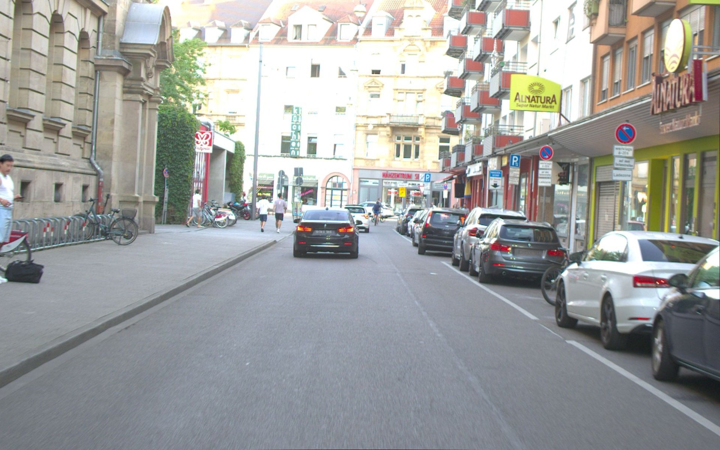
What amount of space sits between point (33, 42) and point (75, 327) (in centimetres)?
1822

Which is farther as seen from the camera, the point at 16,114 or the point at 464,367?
the point at 16,114

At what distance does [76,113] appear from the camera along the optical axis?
1339 inches

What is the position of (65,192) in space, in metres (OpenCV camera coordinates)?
(-7.28, -0.68, 31.95)

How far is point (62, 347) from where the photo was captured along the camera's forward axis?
38.8ft

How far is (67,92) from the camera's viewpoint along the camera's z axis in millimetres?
33613

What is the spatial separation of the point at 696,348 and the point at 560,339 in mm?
4335

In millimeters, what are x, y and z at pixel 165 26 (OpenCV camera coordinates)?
(-5935, -5951, 39628)

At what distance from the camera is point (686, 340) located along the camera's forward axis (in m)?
11.7

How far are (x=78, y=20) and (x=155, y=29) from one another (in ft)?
20.1

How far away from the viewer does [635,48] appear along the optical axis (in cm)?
3756

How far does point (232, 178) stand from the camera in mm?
78719

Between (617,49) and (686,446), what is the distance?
109ft

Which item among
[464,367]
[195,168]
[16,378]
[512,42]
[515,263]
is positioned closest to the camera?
[16,378]

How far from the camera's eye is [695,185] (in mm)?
30107

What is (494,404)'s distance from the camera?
9.97 meters

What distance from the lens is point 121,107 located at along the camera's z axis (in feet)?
124

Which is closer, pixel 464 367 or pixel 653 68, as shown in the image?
pixel 464 367

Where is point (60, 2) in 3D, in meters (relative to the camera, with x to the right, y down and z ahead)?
(-7.27, -5.31, 31.43)

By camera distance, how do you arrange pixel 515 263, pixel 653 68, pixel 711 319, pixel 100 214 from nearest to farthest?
pixel 711 319
pixel 515 263
pixel 100 214
pixel 653 68

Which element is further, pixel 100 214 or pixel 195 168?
pixel 195 168

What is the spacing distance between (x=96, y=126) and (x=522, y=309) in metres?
19.0

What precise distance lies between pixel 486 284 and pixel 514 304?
5.29 metres
